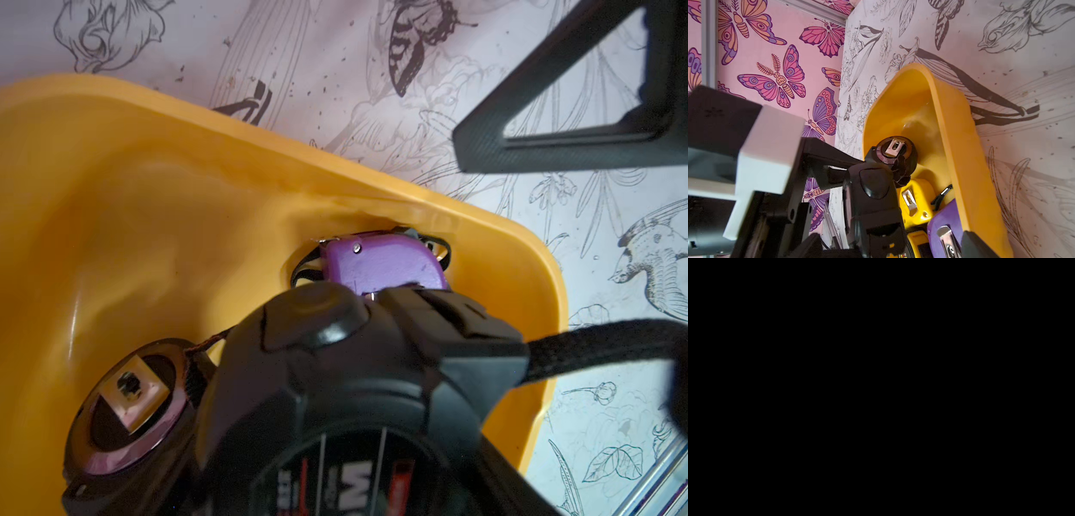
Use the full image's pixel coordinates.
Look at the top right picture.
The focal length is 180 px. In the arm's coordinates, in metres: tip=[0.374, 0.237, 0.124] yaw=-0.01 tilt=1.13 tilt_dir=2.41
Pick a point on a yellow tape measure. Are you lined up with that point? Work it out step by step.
Yellow tape measure: pixel (915, 198)
Going straight down, the gripper lands at: (997, 219)
Offset right in the image ≈ -0.089 m
Offset up in the image ≈ 0.009 m
Image right, in the arm's axes = (cos(yaw), sin(yaw)) = (cos(-0.01), sin(-0.01)) = (1.000, -0.010)
Image up, in the arm's axes = (-sin(yaw), cos(yaw)) = (0.010, 1.000)
Move = offset right × image right + offset up × image up = -0.089 × (1.000, -0.010) + 0.009 × (0.010, 1.000) = (-0.089, 0.010) m
Target = tip + move = (0.374, 0.237) + (-0.089, 0.010) = (0.285, 0.247) m
Distance to move = √((-0.089)² + 0.010²) = 0.090 m
Lined up (within 0.02 m)? 0.090 ≥ 0.02, so no
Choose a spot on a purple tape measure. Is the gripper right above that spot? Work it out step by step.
Purple tape measure: pixel (938, 220)
Going straight down, the gripper lands at: (997, 219)
Offset right in the image ≈ -0.048 m
Offset up in the image ≈ -0.006 m
Image right, in the arm's axes = (cos(yaw), sin(yaw)) = (cos(-0.01), sin(-0.01)) = (1.000, -0.010)
Image up, in the arm's axes = (-sin(yaw), cos(yaw)) = (0.010, 1.000)
Move = offset right × image right + offset up × image up = -0.048 × (1.000, -0.010) + (-0.006) × (0.010, 1.000) = (-0.048, -0.006) m
Target = tip + move = (0.374, 0.237) + (-0.048, -0.006) = (0.326, 0.231) m
Distance to move = √((-0.048)² + (-0.006)²) = 0.048 m
Lined up (within 0.02 m)? 0.048 ≥ 0.02, so no
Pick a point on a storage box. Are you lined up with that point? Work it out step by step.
Storage box: pixel (956, 152)
Going straight down, the gripper lands at: (997, 219)
Offset right in the image ≈ 0.001 m
Offset up in the image ≈ 0.050 m
Image right, in the arm's axes = (cos(yaw), sin(yaw)) = (cos(-0.01), sin(-0.01)) = (1.000, -0.010)
Image up, in the arm's axes = (-sin(yaw), cos(yaw)) = (0.010, 1.000)
Move = offset right × image right + offset up × image up = 0.001 × (1.000, -0.010) + 0.050 × (0.010, 1.000) = (0.002, 0.050) m
Target = tip + move = (0.374, 0.237) + (0.002, 0.050) = (0.376, 0.287) m
Distance to move = √(0.002² + 0.050²) = 0.050 m
Lined up (within 0.02 m)? 0.050 ≥ 0.02, so no
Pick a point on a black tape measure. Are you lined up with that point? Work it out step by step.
Black tape measure: pixel (876, 185)
Going straight down, the gripper lands at: (997, 219)
Offset right in the image ≈ -0.028 m
Offset up in the image ≈ 0.028 m
Image right, in the arm's axes = (cos(yaw), sin(yaw)) = (cos(-0.01), sin(-0.01)) = (1.000, -0.010)
Image up, in the arm's axes = (-sin(yaw), cos(yaw)) = (0.010, 1.000)
Move = offset right × image right + offset up × image up = -0.028 × (1.000, -0.010) + 0.028 × (0.010, 1.000) = (-0.028, 0.028) m
Target = tip + move = (0.374, 0.237) + (-0.028, 0.028) = (0.346, 0.265) m
Distance to move = √((-0.028)² + 0.028²) = 0.040 m
Lined up (within 0.02 m)? 0.040 ≥ 0.02, so no
